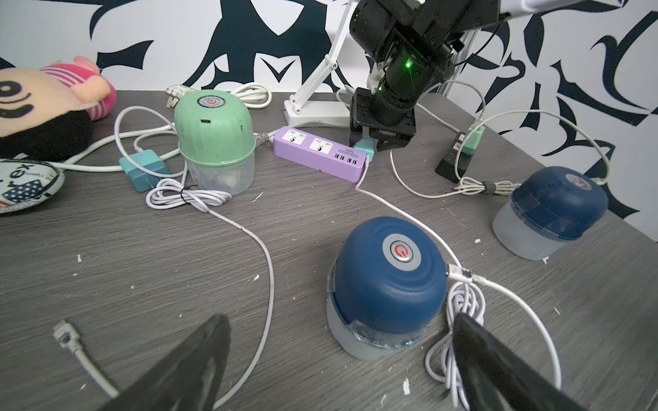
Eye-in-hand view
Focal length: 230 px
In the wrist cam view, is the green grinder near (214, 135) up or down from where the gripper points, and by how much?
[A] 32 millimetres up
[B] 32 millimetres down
[A]
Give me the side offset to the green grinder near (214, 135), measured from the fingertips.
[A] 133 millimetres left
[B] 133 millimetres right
[A]
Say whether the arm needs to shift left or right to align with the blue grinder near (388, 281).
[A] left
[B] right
[B]
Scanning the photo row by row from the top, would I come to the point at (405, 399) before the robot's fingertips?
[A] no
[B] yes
[A]
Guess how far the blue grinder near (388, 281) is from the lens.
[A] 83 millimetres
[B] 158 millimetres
[B]
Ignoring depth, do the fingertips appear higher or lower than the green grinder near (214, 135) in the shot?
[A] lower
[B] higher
[A]
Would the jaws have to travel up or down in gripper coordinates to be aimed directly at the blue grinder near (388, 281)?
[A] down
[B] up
[A]
